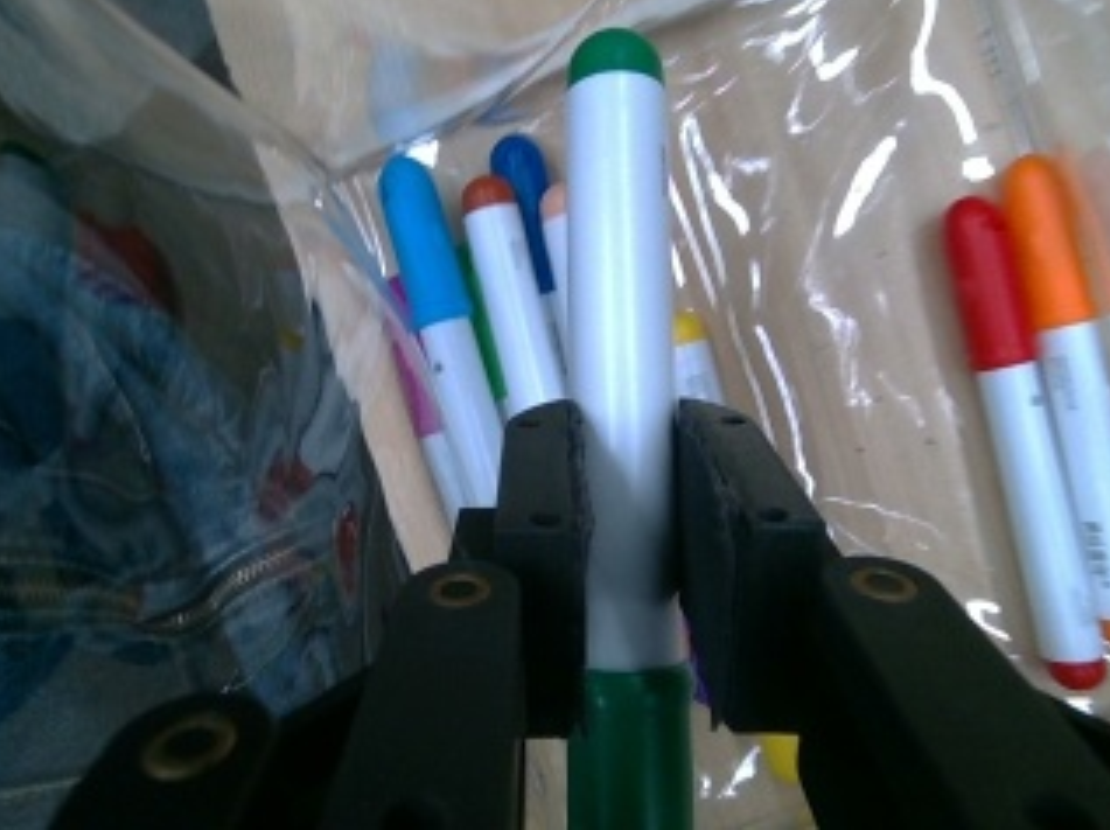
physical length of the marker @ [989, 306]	13.7 centimeters.
